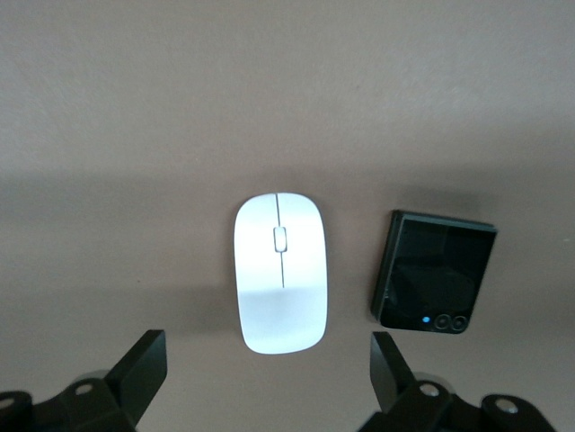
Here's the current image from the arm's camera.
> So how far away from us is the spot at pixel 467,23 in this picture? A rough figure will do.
22 centimeters
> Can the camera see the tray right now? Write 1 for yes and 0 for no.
0
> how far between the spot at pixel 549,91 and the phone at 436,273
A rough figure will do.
14 centimeters
